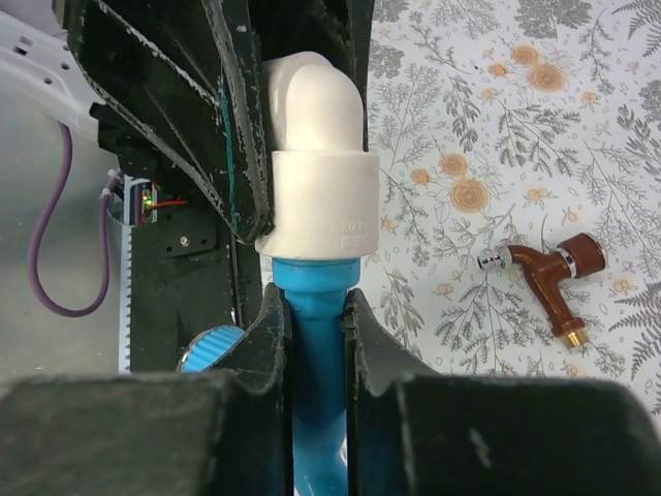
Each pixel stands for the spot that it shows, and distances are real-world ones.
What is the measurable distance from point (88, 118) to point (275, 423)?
1.164ft

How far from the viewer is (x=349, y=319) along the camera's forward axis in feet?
0.377

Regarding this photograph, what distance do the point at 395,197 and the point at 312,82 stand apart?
342 millimetres

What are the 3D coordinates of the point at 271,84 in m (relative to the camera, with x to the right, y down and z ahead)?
(-0.015, -0.044, 0.107)

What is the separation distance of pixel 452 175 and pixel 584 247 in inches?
5.78

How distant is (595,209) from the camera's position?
40.4 cm

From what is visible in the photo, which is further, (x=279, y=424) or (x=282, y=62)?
(x=282, y=62)

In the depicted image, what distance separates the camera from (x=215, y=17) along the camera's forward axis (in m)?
0.095

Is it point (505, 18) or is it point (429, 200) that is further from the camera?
point (505, 18)

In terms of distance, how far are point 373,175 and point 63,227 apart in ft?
1.636

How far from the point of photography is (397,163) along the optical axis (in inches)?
17.90

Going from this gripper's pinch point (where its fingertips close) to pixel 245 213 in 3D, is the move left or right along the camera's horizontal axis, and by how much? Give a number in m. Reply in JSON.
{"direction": "left", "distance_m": 0.020}

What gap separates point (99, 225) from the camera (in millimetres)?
471

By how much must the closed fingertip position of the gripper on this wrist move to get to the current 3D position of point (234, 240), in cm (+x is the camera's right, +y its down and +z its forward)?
(-10.3, -2.8, 30.3)

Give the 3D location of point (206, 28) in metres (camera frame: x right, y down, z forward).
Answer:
(-0.031, -0.056, 0.102)

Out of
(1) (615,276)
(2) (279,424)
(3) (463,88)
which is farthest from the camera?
(3) (463,88)

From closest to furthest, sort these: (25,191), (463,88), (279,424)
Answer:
(279,424), (463,88), (25,191)

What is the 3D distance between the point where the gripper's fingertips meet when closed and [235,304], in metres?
0.293

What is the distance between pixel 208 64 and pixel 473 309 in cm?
34.6

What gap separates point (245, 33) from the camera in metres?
0.099

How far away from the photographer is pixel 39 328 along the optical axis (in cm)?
44.1

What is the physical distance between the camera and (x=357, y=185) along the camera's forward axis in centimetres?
11.0

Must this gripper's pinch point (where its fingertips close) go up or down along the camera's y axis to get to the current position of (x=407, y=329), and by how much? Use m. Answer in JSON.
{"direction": "down", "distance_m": 0.059}

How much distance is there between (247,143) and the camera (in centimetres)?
10.3

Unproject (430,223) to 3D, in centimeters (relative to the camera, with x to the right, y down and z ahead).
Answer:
(10.6, -2.7, 42.4)

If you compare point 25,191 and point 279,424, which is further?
point 25,191

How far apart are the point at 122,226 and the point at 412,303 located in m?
0.344
